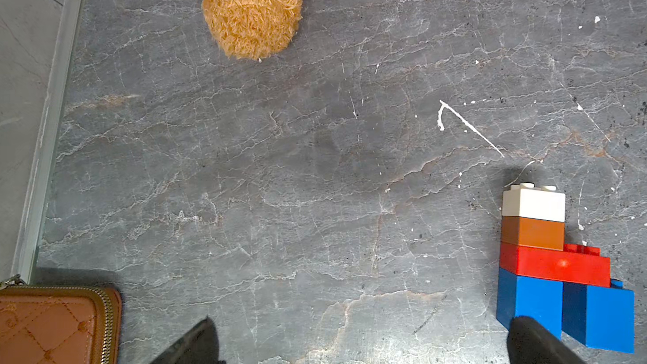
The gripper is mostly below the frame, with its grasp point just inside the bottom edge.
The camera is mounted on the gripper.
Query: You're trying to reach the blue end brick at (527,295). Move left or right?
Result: Right.
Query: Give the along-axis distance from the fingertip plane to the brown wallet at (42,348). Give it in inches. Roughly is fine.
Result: 3 inches.
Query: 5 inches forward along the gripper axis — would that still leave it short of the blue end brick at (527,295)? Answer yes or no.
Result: No.
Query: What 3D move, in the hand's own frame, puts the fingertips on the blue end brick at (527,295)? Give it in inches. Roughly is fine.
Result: Right by 4 inches, then down by 3 inches, then forward by 3 inches.
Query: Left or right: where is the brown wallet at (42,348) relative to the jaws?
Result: Left.
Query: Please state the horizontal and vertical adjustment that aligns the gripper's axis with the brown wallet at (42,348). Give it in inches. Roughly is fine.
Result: Left by 9 inches, then down by 5 inches.
